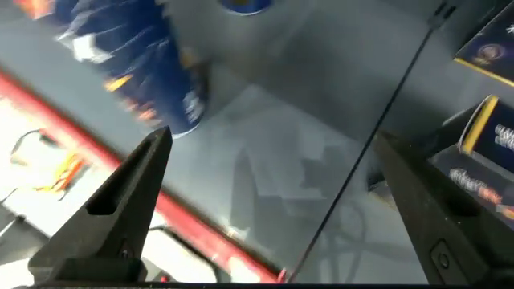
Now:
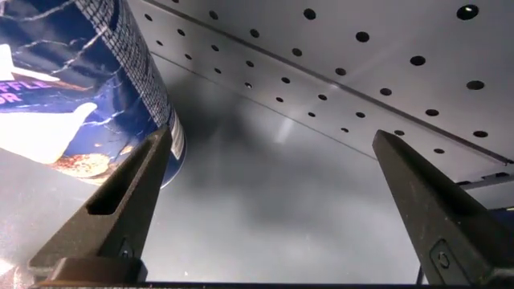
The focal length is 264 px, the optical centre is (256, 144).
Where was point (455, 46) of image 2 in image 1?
out of view
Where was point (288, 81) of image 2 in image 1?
out of view
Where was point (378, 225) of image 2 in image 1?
[390, 39]
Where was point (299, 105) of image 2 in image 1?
out of view
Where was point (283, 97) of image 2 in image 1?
out of view
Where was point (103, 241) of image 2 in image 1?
on the gripper
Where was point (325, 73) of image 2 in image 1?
out of view
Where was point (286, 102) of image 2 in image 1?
out of view
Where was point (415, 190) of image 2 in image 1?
on the gripper
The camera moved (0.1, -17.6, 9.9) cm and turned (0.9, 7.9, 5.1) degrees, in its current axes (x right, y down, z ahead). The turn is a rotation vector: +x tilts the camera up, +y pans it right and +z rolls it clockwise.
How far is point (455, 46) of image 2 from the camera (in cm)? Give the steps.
Match in image 1: out of view, so can't triangulate
Depth by eye ≈ 10.2 cm
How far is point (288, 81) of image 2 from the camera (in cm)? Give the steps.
Match in image 1: out of view, so can't triangulate
Depth by eye ≈ 17.5 cm
